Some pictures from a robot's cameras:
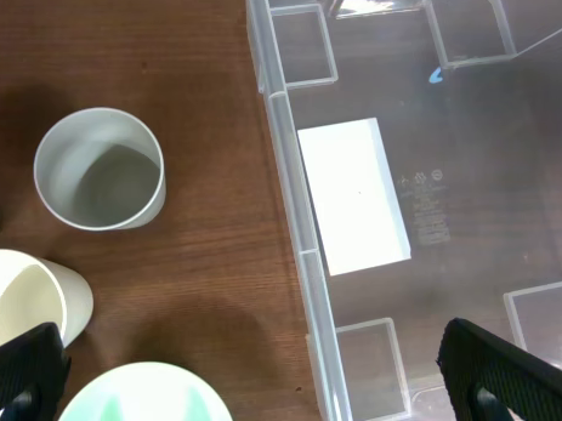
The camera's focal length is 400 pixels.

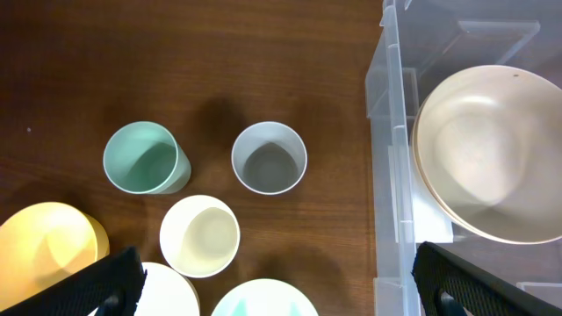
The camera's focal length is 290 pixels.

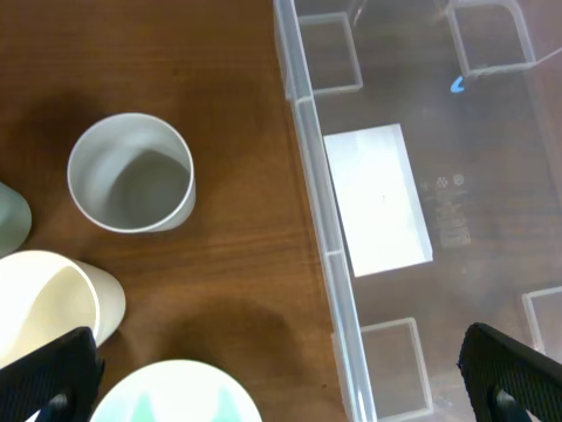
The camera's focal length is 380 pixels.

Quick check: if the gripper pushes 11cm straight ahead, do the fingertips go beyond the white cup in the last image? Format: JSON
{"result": false}
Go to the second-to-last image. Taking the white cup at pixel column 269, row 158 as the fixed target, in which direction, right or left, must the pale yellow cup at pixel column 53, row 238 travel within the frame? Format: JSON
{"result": "right"}
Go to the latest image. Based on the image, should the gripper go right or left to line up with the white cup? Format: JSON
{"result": "left"}
